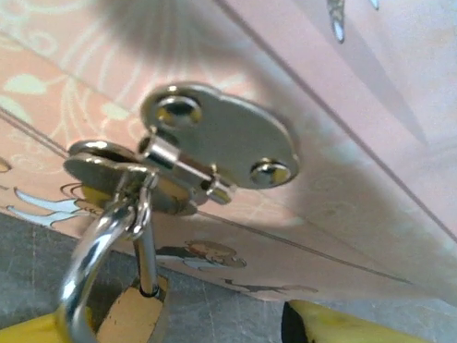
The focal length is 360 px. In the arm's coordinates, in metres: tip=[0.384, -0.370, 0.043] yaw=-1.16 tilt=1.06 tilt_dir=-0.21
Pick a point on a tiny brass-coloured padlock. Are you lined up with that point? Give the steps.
Tiny brass-coloured padlock: at (132, 319)
Where the gripper would land if lowered straight down: (178, 321)
Gap right in the picture ≈ -0.014 m
Gap up in the picture ≈ 0.001 m
Picture right, in the arm's axes = (cos(yaw), sin(yaw)) = (cos(-1.16), sin(-1.16)) = (0.399, -0.917)
Picture up, in the arm's axes = (-sin(yaw), cos(yaw)) = (0.917, 0.399)
Move = gap right × picture right + gap up × picture up = -0.014 × (0.399, -0.917) + 0.001 × (0.917, 0.399) = (-0.005, 0.013) m
Goal = tip + move = (0.384, -0.370) + (-0.005, 0.013) = (0.379, -0.357) m
Distance to move = √((-0.005)² + 0.013²) = 0.014 m
Lined up (within 0.02 m)? 0.014 < 0.02, so yes
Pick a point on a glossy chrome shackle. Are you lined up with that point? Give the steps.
Glossy chrome shackle: at (79, 274)
Where the gripper would land if lowered straight down: (178, 321)
Gap right in the picture ≈ -0.043 m
Gap up in the picture ≈ 0.008 m
Picture right, in the arm's axes = (cos(yaw), sin(yaw)) = (cos(-1.16), sin(-1.16)) = (0.399, -0.917)
Picture up, in the arm's axes = (-sin(yaw), cos(yaw)) = (0.917, 0.399)
Move = gap right × picture right + gap up × picture up = -0.043 × (0.399, -0.917) + 0.008 × (0.917, 0.399) = (-0.010, 0.043) m
Goal = tip + move = (0.384, -0.370) + (-0.010, 0.043) = (0.374, -0.327) m
Distance to move = √((-0.010)² + 0.043²) = 0.044 m
Lined up (within 0.02 m)? 0.044 ≥ 0.02, so no
